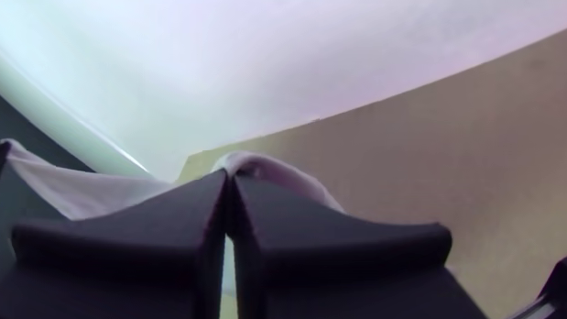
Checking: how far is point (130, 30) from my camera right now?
0.555 m
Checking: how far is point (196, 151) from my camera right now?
0.920 m
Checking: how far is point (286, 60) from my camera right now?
0.532 m
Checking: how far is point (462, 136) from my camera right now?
0.374 m
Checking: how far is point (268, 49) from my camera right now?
0.520 m
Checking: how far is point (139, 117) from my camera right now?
0.855 m
